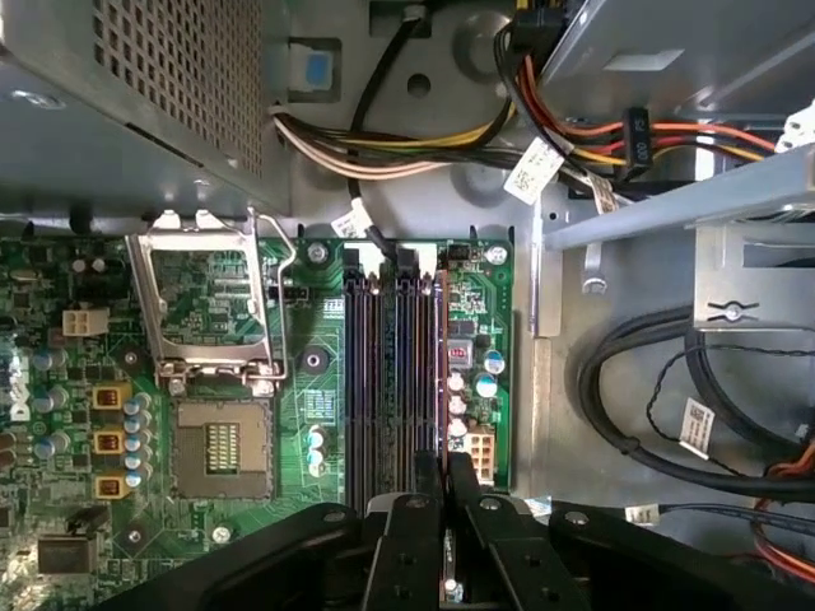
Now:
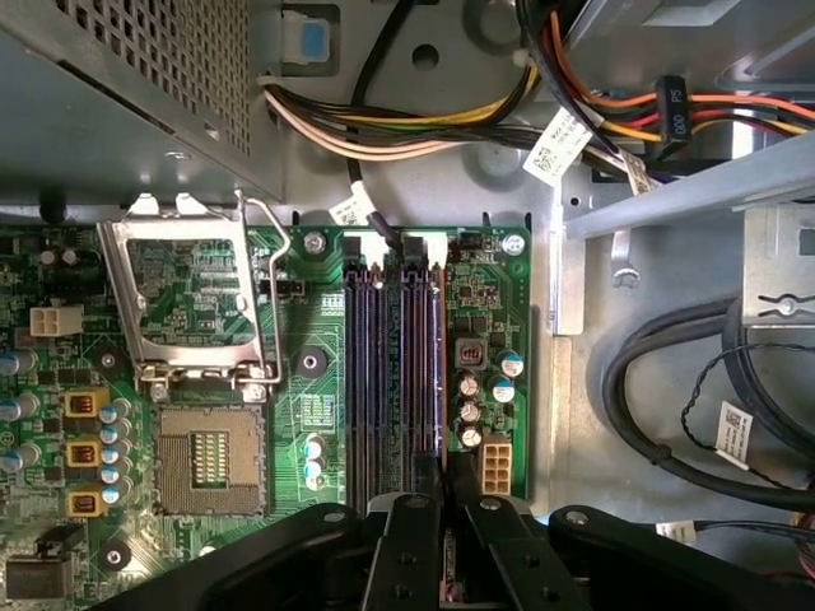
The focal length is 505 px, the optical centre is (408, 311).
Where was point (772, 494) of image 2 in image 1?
[731, 481]
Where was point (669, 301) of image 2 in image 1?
[639, 306]
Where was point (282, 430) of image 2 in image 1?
[287, 422]
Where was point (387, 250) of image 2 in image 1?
[383, 259]
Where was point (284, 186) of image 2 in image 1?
[290, 201]
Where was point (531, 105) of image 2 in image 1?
[513, 129]
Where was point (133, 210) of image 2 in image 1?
[157, 225]
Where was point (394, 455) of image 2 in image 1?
[389, 445]
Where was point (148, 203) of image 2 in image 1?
[171, 218]
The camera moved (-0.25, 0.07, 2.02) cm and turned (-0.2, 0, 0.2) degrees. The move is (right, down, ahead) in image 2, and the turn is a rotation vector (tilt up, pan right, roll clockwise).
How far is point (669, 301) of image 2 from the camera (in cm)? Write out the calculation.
Match in image 1: (639, 306)
Lens distortion: small
With the camera's turn undone = (639, 306) rotated by (0.2, 0, -0.2) degrees = (639, 303)
Shift in x = 639 − 669 = -30 px
Pixels from centre = 639 − 408 = 231 px
Depth = (focal length × move right − pixels from centre × move ahead) ÷ shift = (505 × (-0.25) − 231 × 2.02) ÷ (-30) = (-126.25 − 466.62) ÷ (-30) = -592.87 ÷ (-30) = 19.8 cm
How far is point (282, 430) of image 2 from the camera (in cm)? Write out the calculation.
Match in image 1: (287, 422)
Lens distortion: small
With the camera's turn undone = (287, 422) rotated by (0.2, 0, -0.2) degrees = (287, 421)
Shift in y = 421 − 430 = -9 px, too small to triangulate
Estimated depth ≈ 18.7 cm
